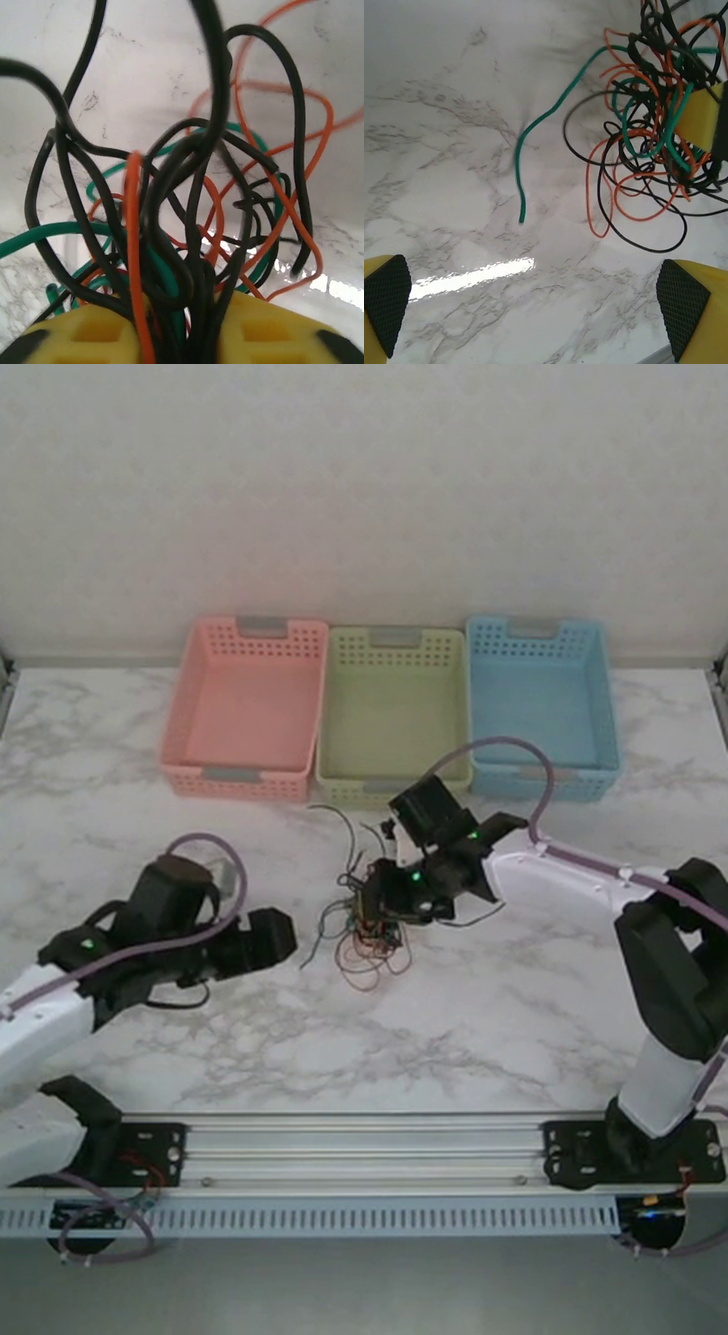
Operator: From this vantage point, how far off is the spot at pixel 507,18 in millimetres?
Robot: 183 millimeters
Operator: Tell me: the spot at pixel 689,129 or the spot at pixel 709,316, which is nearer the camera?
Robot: The spot at pixel 709,316
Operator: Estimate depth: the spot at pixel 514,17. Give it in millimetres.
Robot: 186 millimeters
